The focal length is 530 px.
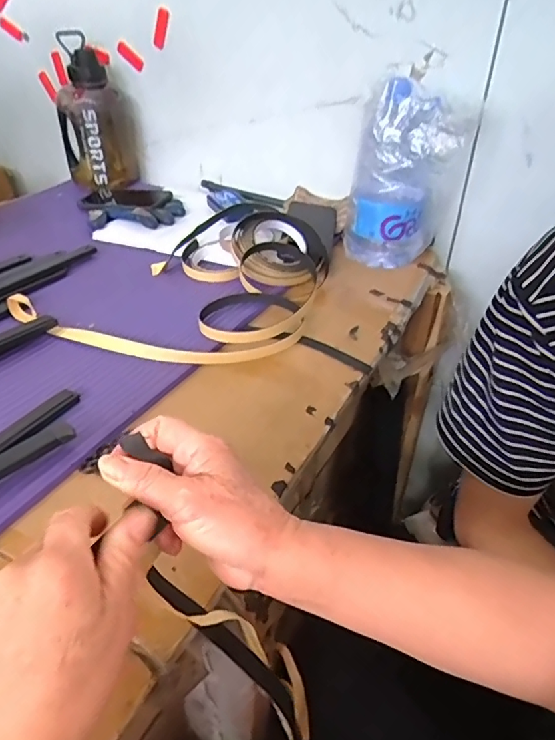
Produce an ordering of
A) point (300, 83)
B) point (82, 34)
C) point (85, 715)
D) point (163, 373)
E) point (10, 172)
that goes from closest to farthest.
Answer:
1. point (85, 715)
2. point (163, 373)
3. point (300, 83)
4. point (82, 34)
5. point (10, 172)

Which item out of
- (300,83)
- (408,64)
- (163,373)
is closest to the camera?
(163,373)

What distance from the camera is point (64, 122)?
101.0 cm

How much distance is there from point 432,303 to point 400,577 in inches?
23.78

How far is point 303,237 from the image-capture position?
78.5cm

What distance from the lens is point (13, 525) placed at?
411mm

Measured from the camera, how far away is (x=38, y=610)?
213 millimetres

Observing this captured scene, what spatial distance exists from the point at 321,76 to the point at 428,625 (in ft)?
2.728

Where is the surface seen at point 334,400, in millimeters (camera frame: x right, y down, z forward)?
(60, 33, 554)

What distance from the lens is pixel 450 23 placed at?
78.8cm

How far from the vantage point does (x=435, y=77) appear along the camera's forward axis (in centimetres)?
75.1

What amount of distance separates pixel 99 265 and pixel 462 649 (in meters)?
0.691

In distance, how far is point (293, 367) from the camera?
57.3 cm

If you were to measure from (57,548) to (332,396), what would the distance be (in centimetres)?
36.8

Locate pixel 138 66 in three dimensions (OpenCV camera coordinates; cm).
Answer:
(-26.6, -57.9, 100.4)

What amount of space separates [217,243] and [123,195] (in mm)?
383

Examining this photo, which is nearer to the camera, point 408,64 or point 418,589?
point 418,589

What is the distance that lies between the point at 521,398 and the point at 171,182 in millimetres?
858

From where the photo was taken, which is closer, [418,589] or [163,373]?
[418,589]

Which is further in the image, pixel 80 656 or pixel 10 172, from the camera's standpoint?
pixel 10 172

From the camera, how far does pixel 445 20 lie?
0.795m

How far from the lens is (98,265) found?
0.787 m

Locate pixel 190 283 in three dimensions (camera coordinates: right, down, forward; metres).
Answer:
(-0.124, -0.124, 0.751)
